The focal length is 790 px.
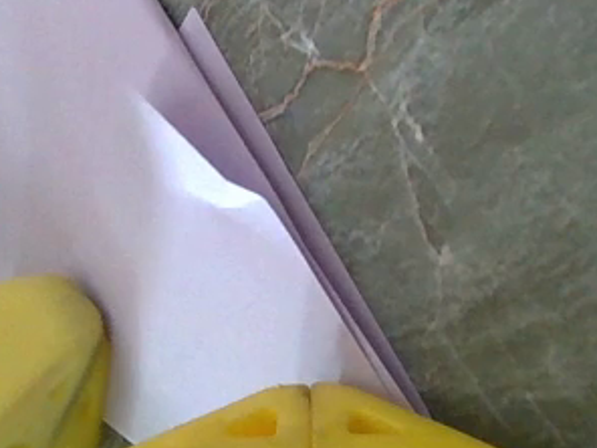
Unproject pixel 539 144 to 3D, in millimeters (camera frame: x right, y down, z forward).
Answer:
(23, -8, 74)

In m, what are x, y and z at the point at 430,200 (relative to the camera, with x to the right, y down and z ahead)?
(0.014, -0.003, 0.085)

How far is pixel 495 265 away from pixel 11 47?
0.118 m

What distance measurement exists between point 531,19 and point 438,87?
0.042 feet

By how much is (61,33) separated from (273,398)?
0.280ft

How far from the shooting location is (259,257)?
107 mm

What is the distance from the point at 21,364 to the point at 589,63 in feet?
0.318

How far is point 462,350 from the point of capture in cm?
8.4

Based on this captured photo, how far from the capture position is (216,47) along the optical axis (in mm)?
109

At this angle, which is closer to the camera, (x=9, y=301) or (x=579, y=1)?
(x=579, y=1)

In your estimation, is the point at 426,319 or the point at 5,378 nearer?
the point at 426,319

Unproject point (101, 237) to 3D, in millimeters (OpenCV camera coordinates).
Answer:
(-34, 2, 139)

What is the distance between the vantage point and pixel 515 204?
7.7 centimetres

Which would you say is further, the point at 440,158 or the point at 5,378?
the point at 5,378

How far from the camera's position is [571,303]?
0.074 meters

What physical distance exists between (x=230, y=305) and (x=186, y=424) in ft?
0.098

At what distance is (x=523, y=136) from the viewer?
0.075 metres

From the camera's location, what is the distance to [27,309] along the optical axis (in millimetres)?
134

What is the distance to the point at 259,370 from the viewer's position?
4.29 inches

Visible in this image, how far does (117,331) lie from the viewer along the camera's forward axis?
13.9 centimetres
